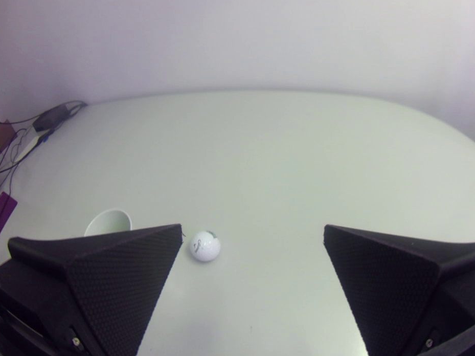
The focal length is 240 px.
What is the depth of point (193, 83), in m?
0.704
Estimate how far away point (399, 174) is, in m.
0.389
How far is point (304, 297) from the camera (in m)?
0.266
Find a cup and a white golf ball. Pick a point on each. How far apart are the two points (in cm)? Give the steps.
Cup: pixel (111, 221), depth ≈ 26.9 cm
White golf ball: pixel (204, 242), depth ≈ 30.1 cm
Offset in the image plane ≈ 13.0 cm
Depth offset = 30.1 - 26.9 = 3.2 cm
Total distance = √(offset in the image plane² + depth offset²) = √(13.0² + 3.2²) = 13.4 cm
